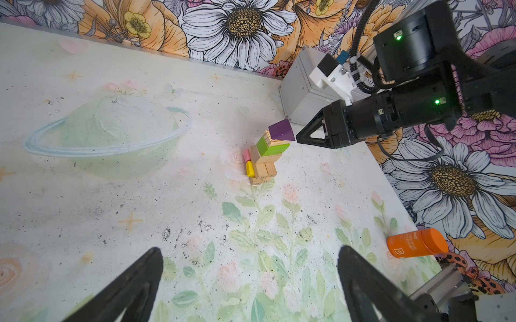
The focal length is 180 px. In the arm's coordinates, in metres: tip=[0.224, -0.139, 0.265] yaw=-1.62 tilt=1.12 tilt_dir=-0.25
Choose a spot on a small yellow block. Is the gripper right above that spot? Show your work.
Small yellow block: at (250, 169)
Spot straight below the gripper: (188, 282)
Error right in the image ≈ 0.093 m
Error up in the image ≈ 0.198 m
Image right, in the arm's axes = (cos(yaw), sin(yaw)) = (cos(-1.62), sin(-1.62)) = (-0.049, -0.999)
Image up, in the arm's axes = (-sin(yaw), cos(yaw)) = (0.999, -0.049)
Move = error right × image right + error up × image up = 0.093 × (-0.049, -0.999) + 0.198 × (0.999, -0.049) = (0.193, -0.103) m
New position = tip + move = (0.224, -0.139) + (0.193, -0.103) = (0.417, -0.242) m
Length of the move = √(0.193² + (-0.103)²) = 0.219 m
Lined up (within 0.02 m)? 0.219 ≥ 0.02, so no
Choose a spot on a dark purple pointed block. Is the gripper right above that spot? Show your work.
Dark purple pointed block: at (280, 130)
Spot straight below the gripper: (188, 282)
Error right in the image ≈ 0.114 m
Error up in the image ≈ 0.226 m
Image right, in the arm's axes = (cos(yaw), sin(yaw)) = (cos(-1.62), sin(-1.62)) = (-0.049, -0.999)
Image up, in the arm's axes = (-sin(yaw), cos(yaw)) = (0.999, -0.049)
Move = error right × image right + error up × image up = 0.114 × (-0.049, -0.999) + 0.226 × (0.999, -0.049) = (0.220, -0.125) m
New position = tip + move = (0.224, -0.139) + (0.220, -0.125) = (0.444, -0.264) m
Length of the move = √(0.220² + (-0.125)²) = 0.253 m
Lined up (within 0.02 m)? 0.253 ≥ 0.02, so no
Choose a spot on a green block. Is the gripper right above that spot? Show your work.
Green block: at (266, 150)
Spot straight below the gripper: (188, 282)
Error right in the image ≈ 0.101 m
Error up in the image ≈ 0.204 m
Image right, in the arm's axes = (cos(yaw), sin(yaw)) = (cos(-1.62), sin(-1.62)) = (-0.049, -0.999)
Image up, in the arm's axes = (-sin(yaw), cos(yaw)) = (0.999, -0.049)
Move = error right × image right + error up × image up = 0.101 × (-0.049, -0.999) + 0.204 × (0.999, -0.049) = (0.199, -0.111) m
New position = tip + move = (0.224, -0.139) + (0.199, -0.111) = (0.423, -0.250) m
Length of the move = √(0.199² + (-0.111)²) = 0.228 m
Lined up (within 0.02 m)? 0.228 ≥ 0.02, so no
